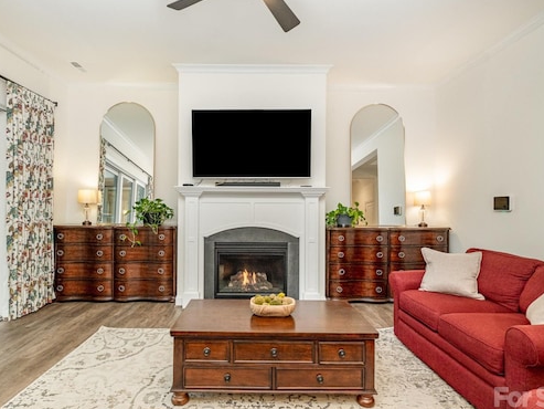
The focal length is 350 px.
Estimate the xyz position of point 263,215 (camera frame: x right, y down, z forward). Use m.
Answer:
(-0.11, 0.13, 4.26)

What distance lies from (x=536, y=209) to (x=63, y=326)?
4561 millimetres

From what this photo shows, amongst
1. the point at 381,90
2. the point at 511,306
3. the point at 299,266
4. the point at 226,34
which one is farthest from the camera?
the point at 381,90

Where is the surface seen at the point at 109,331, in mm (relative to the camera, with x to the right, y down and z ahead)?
(-1551, 1207, 3244)

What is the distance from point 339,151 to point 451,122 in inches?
56.0

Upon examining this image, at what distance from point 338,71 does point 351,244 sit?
7.07 ft

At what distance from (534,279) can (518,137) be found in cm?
155

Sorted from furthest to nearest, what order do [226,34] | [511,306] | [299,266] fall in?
1. [299,266]
2. [226,34]
3. [511,306]

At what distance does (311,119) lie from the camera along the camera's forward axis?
14.2ft

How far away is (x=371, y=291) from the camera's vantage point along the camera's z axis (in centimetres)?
443

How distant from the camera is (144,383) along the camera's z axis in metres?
2.27

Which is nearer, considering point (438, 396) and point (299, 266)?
point (438, 396)

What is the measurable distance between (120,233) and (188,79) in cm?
207

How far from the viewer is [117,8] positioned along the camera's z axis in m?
3.05

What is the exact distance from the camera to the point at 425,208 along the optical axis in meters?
4.95

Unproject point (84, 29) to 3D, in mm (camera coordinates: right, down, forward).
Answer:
(-1823, -1692, 3382)

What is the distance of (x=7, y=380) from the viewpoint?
2249 millimetres

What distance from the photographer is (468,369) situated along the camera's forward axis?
2.14 m

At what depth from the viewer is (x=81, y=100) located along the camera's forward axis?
4.77 metres

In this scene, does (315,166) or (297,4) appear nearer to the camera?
(297,4)

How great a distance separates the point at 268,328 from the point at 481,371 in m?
1.22

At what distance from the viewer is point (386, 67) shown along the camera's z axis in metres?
4.39

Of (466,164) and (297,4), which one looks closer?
(297,4)
